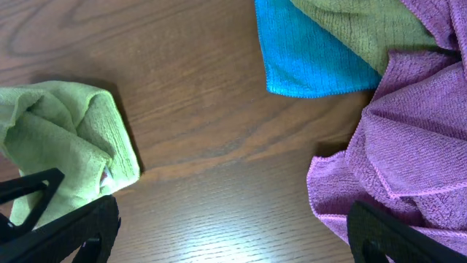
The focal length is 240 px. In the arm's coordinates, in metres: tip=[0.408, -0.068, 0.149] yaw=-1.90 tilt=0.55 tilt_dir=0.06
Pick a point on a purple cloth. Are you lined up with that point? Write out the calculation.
Purple cloth: at (399, 169)
Going straight down, the gripper lands at: (266, 175)
Offset right in the image ≈ 0.109 m
Offset up in the image ≈ 0.013 m
Image right, in the arm's axes = (cos(yaw), sin(yaw)) = (cos(-1.90), sin(-1.90)) = (-0.323, -0.946)
Image up, in the arm's axes = (-sin(yaw), cos(yaw)) = (0.946, -0.323)
Move = offset right × image right + offset up × image up = 0.109 × (-0.323, -0.946) + 0.013 × (0.946, -0.323) = (-0.023, -0.107) m
Goal = tip + move = (0.408, -0.068) + (-0.023, -0.107) = (0.385, -0.175) m
Length of the move = √((-0.023)² + (-0.107)²) = 0.109 m
Lined up (within 0.02 m)? 0.109 ≥ 0.02, so no
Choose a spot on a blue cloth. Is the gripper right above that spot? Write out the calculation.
Blue cloth: at (315, 69)
Going straight down, the gripper lands at: (266, 175)
Offset right in the image ≈ 0.050 m
Offset up in the image ≈ 0.108 m
Image right, in the arm's axes = (cos(yaw), sin(yaw)) = (cos(-1.90), sin(-1.90)) = (-0.323, -0.946)
Image up, in the arm's axes = (-sin(yaw), cos(yaw)) = (0.946, -0.323)
Move = offset right × image right + offset up × image up = 0.050 × (-0.323, -0.946) + 0.108 × (0.946, -0.323) = (0.086, -0.082) m
Goal = tip + move = (0.408, -0.068) + (0.086, -0.082) = (0.494, -0.150) m
Length of the move = √(0.086² + (-0.082)²) = 0.119 m
Lined up (within 0.02 m)? 0.119 ≥ 0.02, so no
